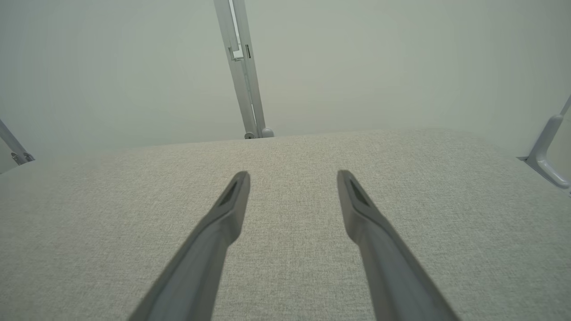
the spot at column 416, row 226 camera distance (cm): 22.8
the spot at column 43, row 192 camera distance (cm): 34.1
the spot at column 61, row 212 camera distance (cm): 29.6
the spot at column 427, row 218 camera distance (cm): 23.6
the spot at column 267, row 160 camera distance (cm): 35.3
the spot at column 364, row 89 camera distance (cm): 63.3
